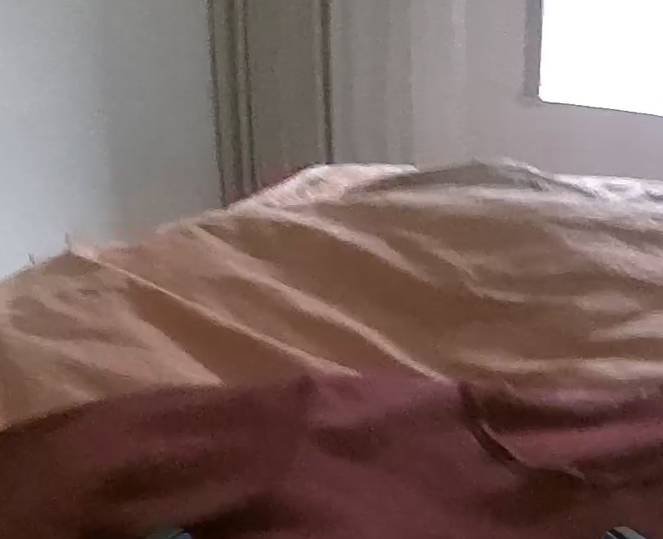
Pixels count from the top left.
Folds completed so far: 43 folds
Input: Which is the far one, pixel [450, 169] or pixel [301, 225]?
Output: pixel [450, 169]
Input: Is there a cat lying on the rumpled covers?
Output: No, there is no cat in view.
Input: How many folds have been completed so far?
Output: 43 folds
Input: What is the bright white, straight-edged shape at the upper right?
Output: Apparently a window
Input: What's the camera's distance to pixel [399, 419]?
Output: 33.7 centimeters
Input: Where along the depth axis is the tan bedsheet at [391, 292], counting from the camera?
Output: 49.3 centimeters
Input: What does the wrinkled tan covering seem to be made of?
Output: Soft woven fabric
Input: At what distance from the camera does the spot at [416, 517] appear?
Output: 27.3 centimeters
